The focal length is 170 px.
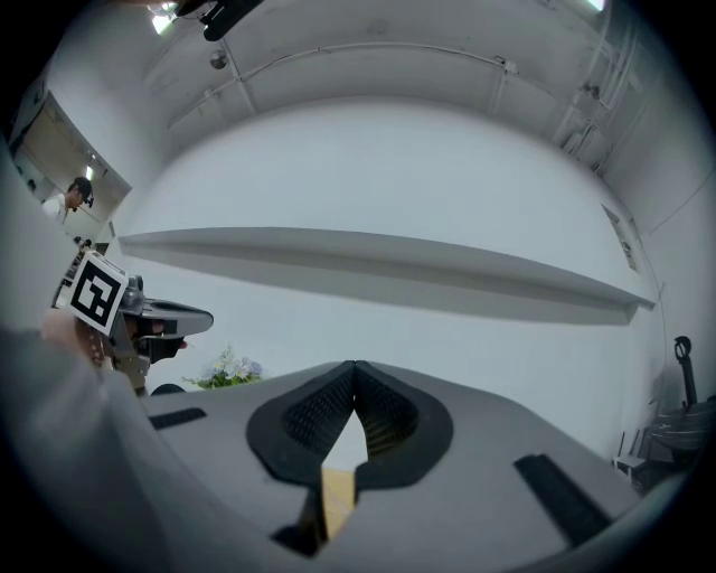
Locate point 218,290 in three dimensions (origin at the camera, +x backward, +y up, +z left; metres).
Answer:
(-0.639, -0.039, 0.630)

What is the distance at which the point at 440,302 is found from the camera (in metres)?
0.545

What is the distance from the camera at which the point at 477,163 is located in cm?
58.0

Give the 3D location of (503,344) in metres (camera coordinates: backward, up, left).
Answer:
(-0.467, -0.221, -0.517)

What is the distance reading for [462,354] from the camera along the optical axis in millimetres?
475

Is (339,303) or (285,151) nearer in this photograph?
(339,303)

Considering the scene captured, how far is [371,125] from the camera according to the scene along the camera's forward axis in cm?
75.6

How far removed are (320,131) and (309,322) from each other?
1039 millimetres

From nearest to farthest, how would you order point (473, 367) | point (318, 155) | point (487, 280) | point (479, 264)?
1. point (473, 367)
2. point (479, 264)
3. point (487, 280)
4. point (318, 155)

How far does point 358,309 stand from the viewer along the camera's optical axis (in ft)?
1.841

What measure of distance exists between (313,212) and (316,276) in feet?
0.764

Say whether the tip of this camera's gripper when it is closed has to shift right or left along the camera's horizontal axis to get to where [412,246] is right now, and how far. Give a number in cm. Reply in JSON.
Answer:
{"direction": "right", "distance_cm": 17.4}

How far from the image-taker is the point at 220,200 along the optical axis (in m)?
0.621

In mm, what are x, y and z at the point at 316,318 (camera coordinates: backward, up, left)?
(-561, -126, 143)

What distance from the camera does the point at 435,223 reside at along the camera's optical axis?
1.521 ft

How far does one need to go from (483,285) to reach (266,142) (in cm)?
139.0

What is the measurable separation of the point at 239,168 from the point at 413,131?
0.971 meters

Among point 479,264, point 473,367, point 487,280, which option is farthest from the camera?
point 487,280

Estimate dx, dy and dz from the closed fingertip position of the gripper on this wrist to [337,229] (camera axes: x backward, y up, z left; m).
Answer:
(-0.376, 0.206, 0.053)

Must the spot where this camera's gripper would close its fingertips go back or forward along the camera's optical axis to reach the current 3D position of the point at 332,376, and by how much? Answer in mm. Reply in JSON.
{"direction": "back", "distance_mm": 20}

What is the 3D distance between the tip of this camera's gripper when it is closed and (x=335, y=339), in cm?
45.0

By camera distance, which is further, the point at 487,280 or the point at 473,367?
the point at 487,280

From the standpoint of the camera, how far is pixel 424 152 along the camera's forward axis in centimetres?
61.7

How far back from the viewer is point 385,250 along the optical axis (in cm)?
54.7

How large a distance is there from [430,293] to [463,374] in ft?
0.960

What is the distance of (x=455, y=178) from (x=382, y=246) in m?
0.419

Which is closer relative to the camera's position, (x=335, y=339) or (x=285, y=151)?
(x=335, y=339)
